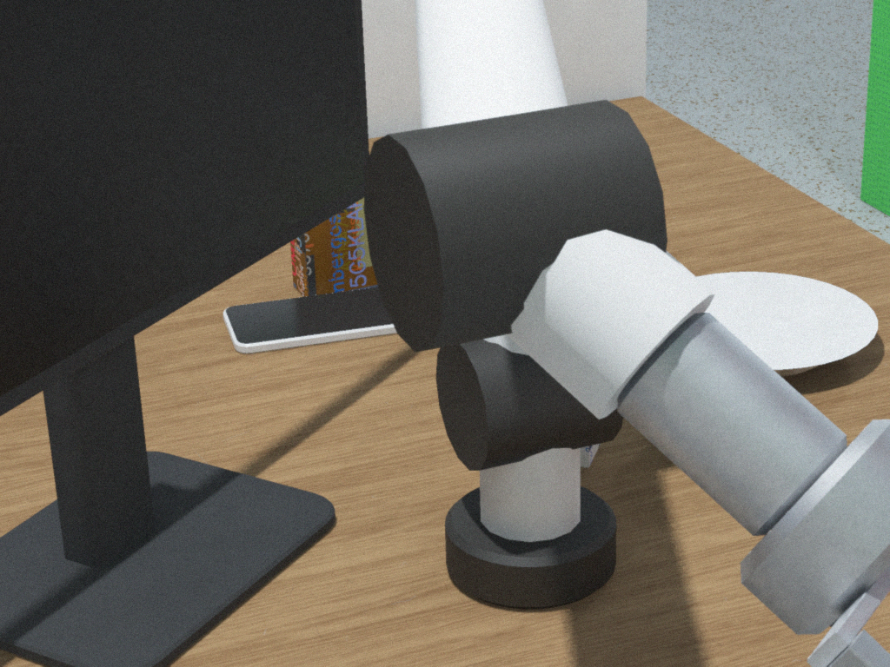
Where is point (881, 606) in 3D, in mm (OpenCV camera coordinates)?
(250, 156, 1089)

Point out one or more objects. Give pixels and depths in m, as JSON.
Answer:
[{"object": "phone", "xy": [308, 320], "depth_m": 1.454}]

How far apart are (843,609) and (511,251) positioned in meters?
0.160

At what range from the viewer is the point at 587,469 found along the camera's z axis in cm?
124.6

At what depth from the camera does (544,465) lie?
107.9 cm

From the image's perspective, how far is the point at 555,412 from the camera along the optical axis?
1057mm

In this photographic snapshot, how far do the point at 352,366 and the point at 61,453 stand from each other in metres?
0.330

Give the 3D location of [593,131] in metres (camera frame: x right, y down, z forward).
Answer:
(0.051, -0.070, 0.660)

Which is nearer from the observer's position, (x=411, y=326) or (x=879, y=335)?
(x=411, y=326)

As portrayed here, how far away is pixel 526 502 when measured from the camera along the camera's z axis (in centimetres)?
108.8

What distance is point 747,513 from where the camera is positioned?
0.641m

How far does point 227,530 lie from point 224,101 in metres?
0.262

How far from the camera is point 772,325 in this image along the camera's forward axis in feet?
4.697

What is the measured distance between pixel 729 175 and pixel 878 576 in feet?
3.791

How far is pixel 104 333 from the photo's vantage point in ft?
3.545

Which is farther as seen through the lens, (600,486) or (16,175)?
(600,486)

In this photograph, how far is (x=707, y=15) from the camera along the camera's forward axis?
15.203ft

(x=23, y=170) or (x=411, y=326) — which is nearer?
(x=411, y=326)
